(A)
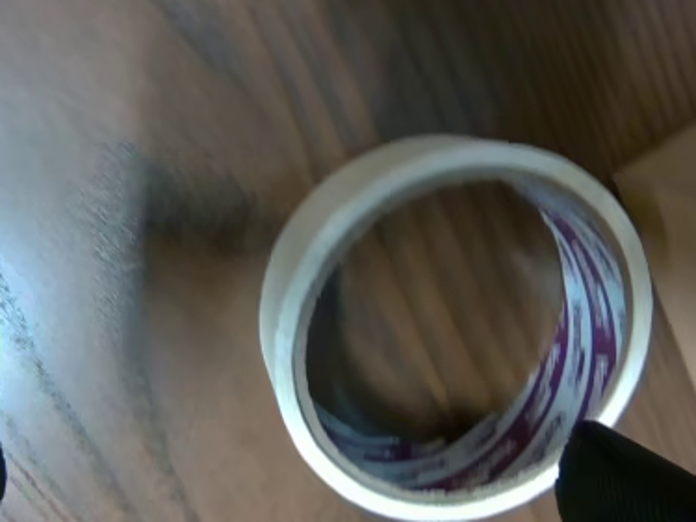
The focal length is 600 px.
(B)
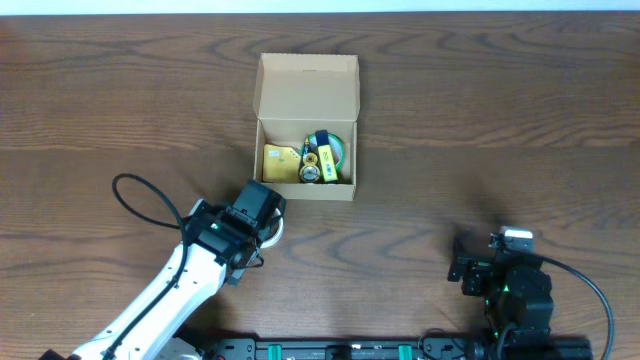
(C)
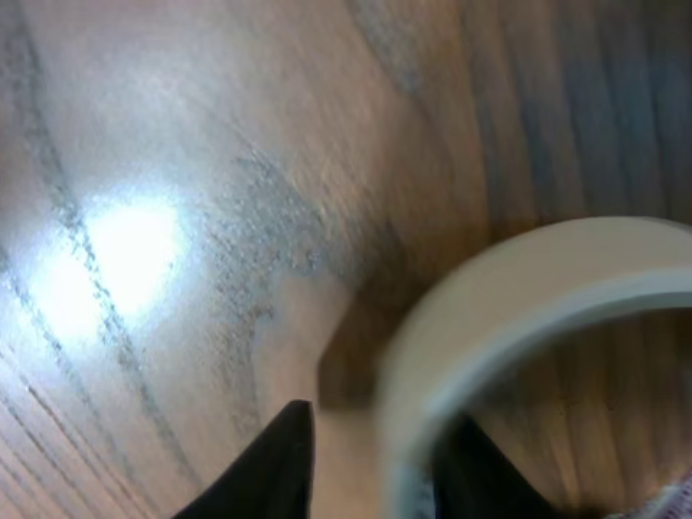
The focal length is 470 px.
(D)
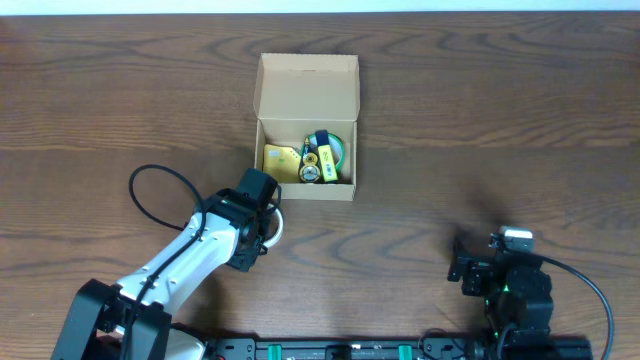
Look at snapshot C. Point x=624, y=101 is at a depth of 78 mm.
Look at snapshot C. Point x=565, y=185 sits 84 mm from the camera.
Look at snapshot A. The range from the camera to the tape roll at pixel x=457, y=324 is 165 mm.
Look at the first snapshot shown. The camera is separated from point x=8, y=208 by 127 mm.
